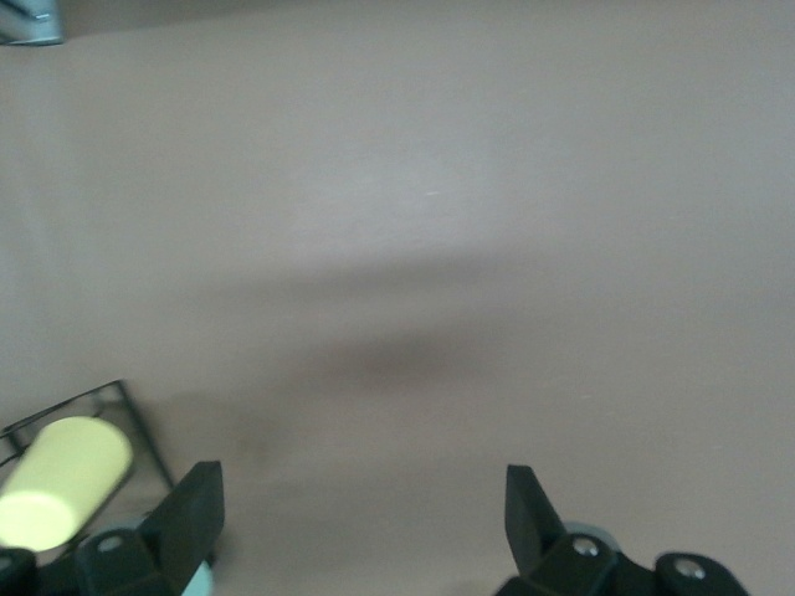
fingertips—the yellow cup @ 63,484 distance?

about 31 cm

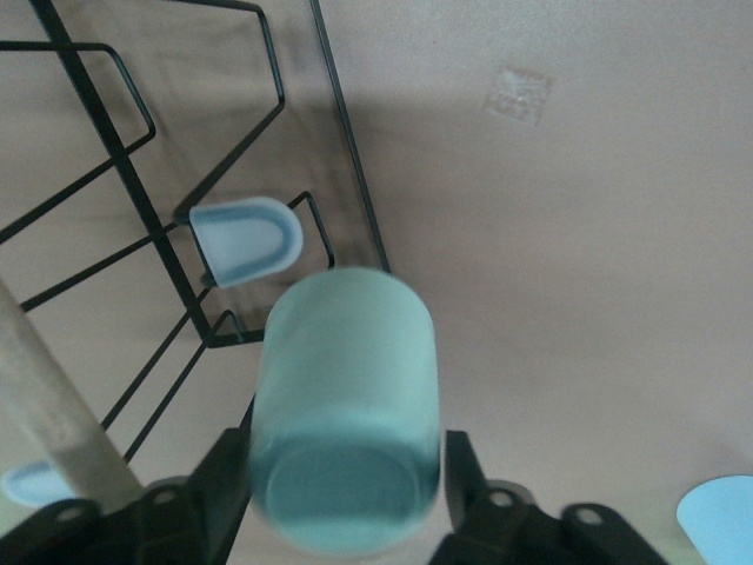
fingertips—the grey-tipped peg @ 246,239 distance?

about 9 cm

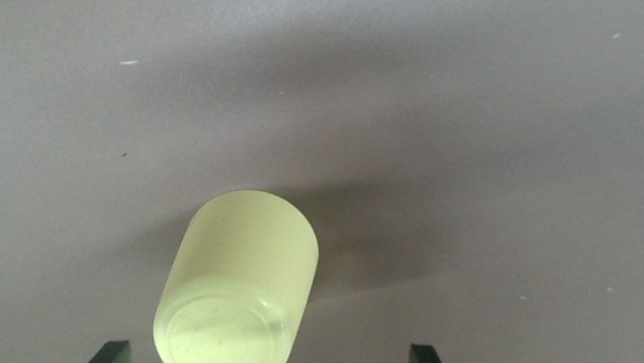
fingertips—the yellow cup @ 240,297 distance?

about 3 cm

